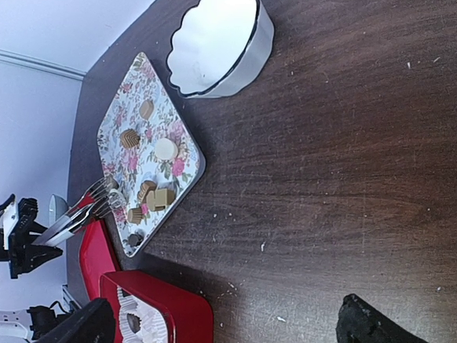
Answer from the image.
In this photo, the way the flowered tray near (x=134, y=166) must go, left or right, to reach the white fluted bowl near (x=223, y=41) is right.
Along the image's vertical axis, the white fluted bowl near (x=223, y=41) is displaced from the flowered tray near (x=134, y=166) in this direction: up.
